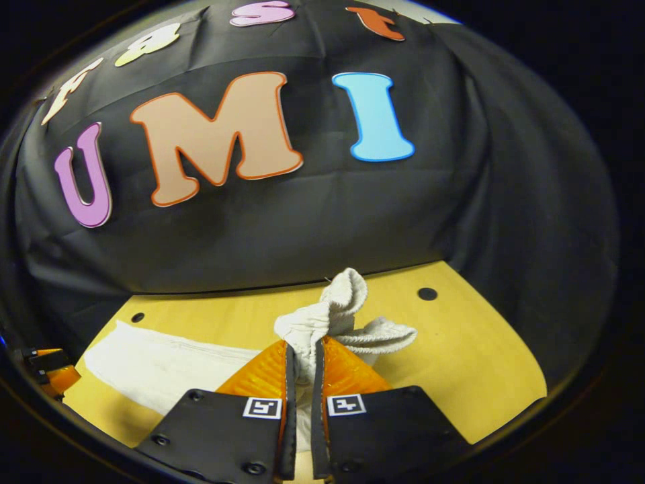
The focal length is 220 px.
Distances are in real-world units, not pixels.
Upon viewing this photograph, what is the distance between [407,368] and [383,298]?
0.190 metres

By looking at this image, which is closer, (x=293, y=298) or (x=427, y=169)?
(x=427, y=169)

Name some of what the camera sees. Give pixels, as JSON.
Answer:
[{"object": "bunched elastic waist", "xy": [333, 316]}]

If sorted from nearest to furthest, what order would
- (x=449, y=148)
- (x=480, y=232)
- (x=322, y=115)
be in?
(x=322, y=115)
(x=449, y=148)
(x=480, y=232)

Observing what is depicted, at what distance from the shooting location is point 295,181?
350 mm

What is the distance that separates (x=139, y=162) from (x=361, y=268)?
535 millimetres

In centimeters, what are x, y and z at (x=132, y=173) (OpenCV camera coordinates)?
(-36.3, -15.9, 27.3)

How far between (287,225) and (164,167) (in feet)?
0.878

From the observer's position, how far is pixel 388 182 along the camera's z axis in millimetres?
380

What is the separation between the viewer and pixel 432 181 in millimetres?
395

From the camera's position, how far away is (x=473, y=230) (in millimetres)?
484

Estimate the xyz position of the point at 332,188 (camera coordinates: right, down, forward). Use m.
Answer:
(0.020, -0.106, 0.367)

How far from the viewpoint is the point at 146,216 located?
0.328 m

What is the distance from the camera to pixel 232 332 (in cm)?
35.5

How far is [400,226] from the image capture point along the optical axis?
43.6 cm

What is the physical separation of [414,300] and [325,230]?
0.249 meters

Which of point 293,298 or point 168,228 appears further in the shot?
point 293,298

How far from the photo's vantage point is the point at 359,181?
0.369 meters
